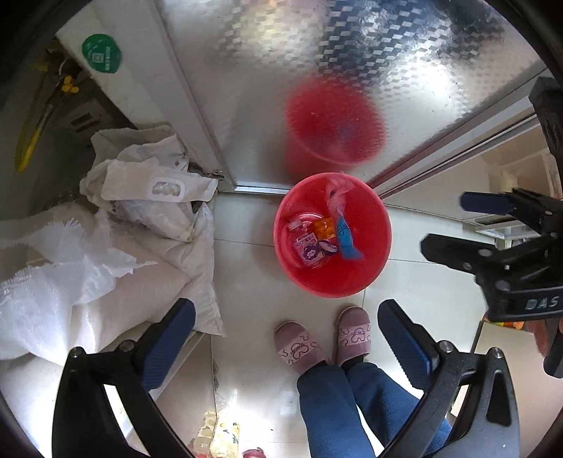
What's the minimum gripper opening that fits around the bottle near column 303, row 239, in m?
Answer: 0.052 metres.
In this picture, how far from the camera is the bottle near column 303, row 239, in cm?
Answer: 44.7 centimetres.
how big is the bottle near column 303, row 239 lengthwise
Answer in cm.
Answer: 10.9 centimetres.
